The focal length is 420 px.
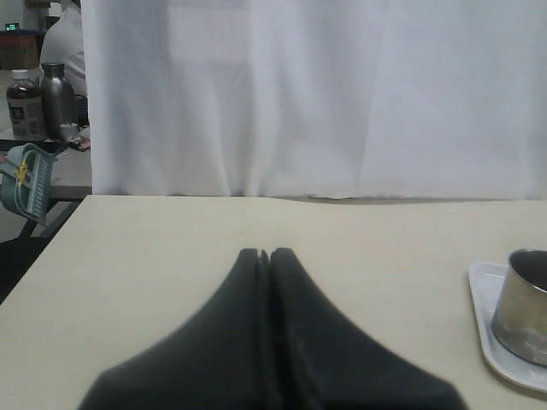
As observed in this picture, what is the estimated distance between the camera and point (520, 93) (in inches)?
26.12

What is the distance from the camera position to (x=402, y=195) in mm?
706

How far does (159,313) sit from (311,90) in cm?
37.4

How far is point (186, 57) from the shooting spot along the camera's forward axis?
0.58 meters

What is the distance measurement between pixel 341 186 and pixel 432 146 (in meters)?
0.16

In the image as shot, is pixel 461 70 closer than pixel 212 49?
No

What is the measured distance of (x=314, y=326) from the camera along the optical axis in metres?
0.08

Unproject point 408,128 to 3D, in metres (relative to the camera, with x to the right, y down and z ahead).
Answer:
(0.215, -0.090, 0.663)

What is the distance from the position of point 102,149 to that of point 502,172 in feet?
2.10

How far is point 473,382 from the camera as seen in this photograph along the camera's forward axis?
14.44 inches

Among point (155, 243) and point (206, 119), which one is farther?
point (206, 119)

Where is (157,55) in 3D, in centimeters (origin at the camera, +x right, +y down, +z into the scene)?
(-15.7, -17.9, 58.0)

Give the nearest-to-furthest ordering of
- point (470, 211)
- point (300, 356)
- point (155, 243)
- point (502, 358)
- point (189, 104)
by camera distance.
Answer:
point (300, 356)
point (502, 358)
point (155, 243)
point (189, 104)
point (470, 211)

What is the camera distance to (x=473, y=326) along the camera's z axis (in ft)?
1.42

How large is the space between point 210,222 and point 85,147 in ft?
1.13

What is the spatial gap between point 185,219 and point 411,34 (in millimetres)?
422

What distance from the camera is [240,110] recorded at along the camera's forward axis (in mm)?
618

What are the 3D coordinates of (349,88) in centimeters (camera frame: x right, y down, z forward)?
(11.6, -14.5, 62.7)

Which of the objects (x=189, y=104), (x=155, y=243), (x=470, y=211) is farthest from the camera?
(x=470, y=211)

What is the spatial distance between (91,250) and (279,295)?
492 mm

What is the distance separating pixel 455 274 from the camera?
51.9 cm

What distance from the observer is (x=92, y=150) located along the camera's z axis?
2.009ft

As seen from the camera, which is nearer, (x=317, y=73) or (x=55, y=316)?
(x=55, y=316)
